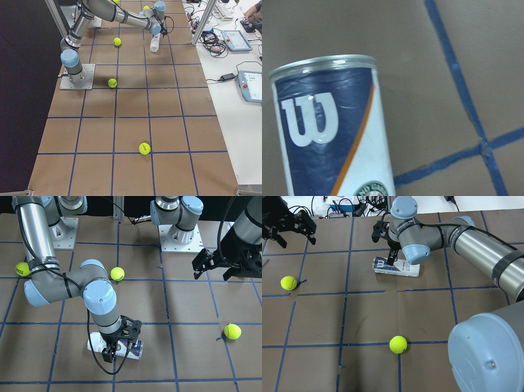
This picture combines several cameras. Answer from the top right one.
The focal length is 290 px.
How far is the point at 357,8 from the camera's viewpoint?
0.252 m

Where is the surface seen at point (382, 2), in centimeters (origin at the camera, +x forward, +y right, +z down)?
(25.6, -1.0, -8.5)

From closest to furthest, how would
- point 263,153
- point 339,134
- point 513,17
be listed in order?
point 339,134 < point 263,153 < point 513,17

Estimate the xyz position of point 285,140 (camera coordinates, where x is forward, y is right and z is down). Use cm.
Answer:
(17.3, -6.7, 2.6)

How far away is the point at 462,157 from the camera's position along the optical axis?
0.257 m

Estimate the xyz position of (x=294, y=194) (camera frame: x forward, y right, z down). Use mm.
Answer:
(171, -61, 60)

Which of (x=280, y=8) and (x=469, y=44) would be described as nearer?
(x=280, y=8)

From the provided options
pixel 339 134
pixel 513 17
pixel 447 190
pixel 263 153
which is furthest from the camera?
pixel 513 17

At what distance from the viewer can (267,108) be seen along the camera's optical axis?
9.12 inches

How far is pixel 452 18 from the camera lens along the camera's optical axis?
0.266 metres

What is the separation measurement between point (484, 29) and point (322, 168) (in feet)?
0.637

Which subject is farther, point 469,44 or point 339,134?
point 469,44

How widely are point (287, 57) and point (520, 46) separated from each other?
0.212 meters

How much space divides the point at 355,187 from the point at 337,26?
0.142 m

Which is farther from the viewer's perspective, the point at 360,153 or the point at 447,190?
the point at 447,190

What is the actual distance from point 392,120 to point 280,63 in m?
0.108

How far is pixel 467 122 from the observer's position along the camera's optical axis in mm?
260

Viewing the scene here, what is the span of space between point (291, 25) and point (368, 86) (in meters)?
0.108

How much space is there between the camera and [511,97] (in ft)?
0.884

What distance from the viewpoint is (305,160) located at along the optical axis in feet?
0.548

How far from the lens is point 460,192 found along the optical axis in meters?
0.254

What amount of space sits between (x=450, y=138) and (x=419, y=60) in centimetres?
7.4

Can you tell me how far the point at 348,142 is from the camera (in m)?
0.171
